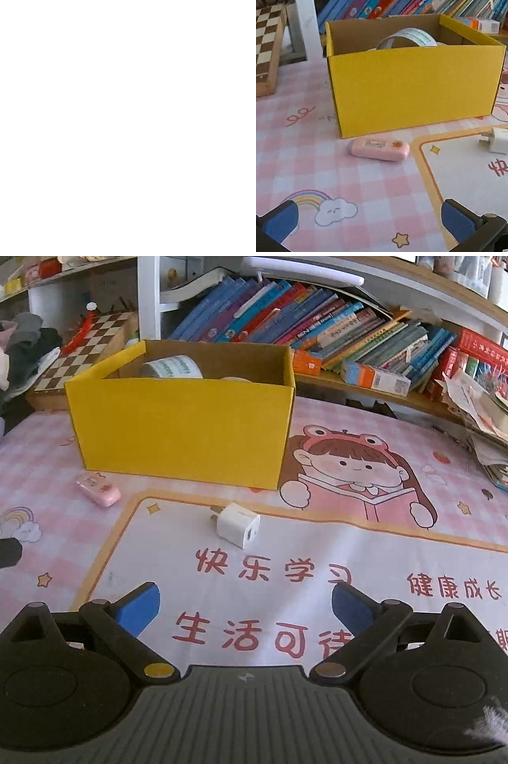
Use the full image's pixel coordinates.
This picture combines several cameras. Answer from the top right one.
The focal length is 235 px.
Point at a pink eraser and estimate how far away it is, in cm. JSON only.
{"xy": [380, 148], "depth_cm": 27.1}
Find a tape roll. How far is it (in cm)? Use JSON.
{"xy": [409, 37], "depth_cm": 26.1}
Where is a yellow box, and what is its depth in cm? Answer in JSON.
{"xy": [413, 85], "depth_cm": 27.7}
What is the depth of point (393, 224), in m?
0.22
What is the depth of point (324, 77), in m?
0.46
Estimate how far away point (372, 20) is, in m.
0.40
